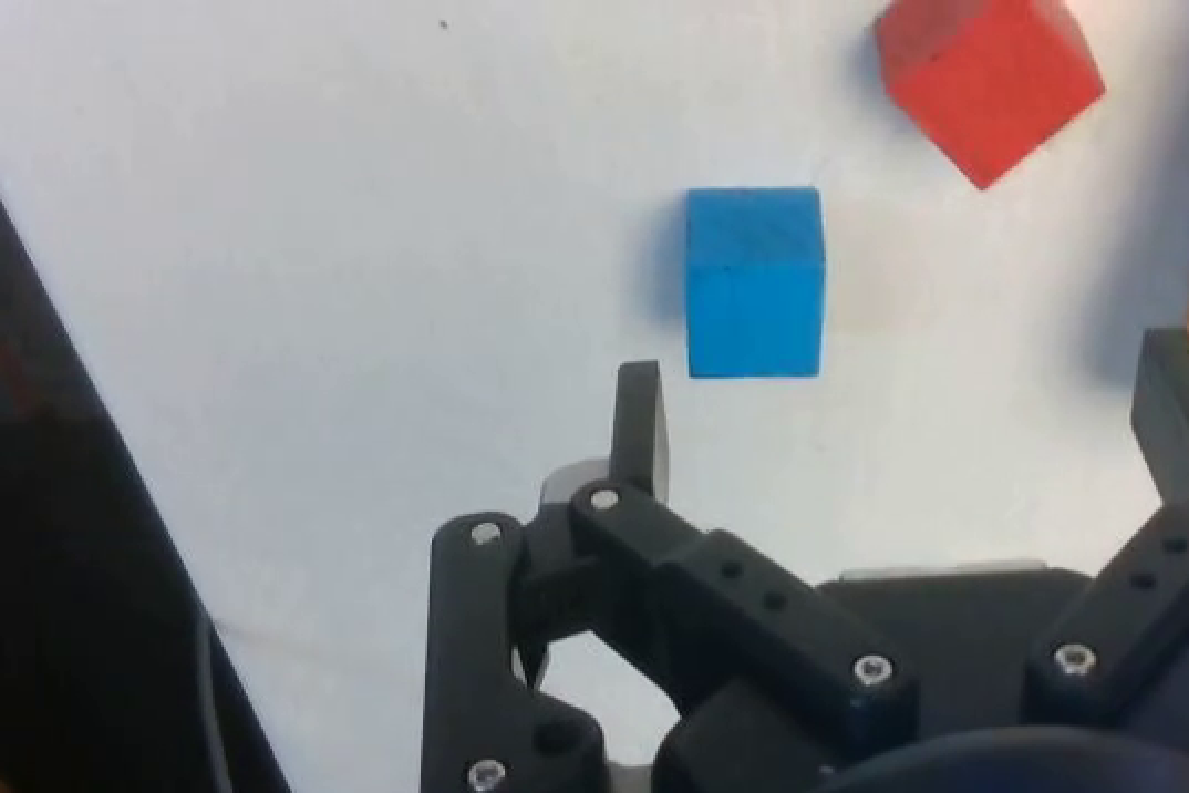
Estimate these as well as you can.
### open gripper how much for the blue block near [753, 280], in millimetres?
49

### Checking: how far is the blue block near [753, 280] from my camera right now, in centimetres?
46.6

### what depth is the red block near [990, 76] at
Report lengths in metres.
0.413

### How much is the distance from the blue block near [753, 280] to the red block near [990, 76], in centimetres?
10.2

